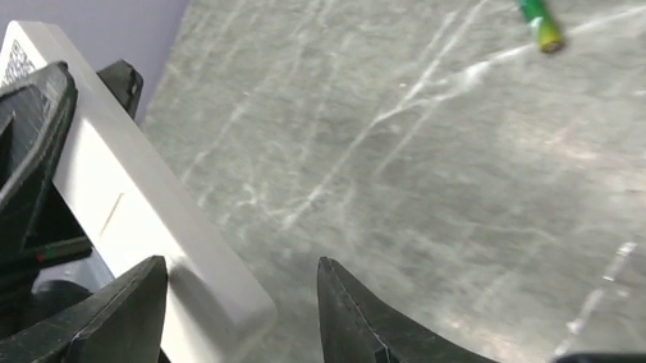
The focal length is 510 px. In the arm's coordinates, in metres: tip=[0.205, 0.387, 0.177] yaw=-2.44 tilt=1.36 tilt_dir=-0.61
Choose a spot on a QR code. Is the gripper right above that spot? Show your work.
QR code: pixel (19, 65)
Spot straight below the gripper: (239, 269)
Offset right in the picture ≈ -0.062 m
Offset up in the picture ≈ 0.081 m
Picture right, in the arm's axes = (cos(yaw), sin(yaw)) = (cos(-2.44), sin(-2.44)) = (-0.764, -0.645)
Picture up, in the arm's axes = (-sin(yaw), cos(yaw)) = (0.645, -0.764)
Move = offset right × picture right + offset up × picture up = -0.062 × (-0.764, -0.645) + 0.081 × (0.645, -0.764) = (0.100, -0.022) m
Goal = tip + move = (0.205, 0.387) + (0.100, -0.022) = (0.305, 0.365) m
Distance to move = √(0.100² + (-0.022)²) = 0.102 m
Lined up (within 0.02 m)? 0.102 ≥ 0.02, so no
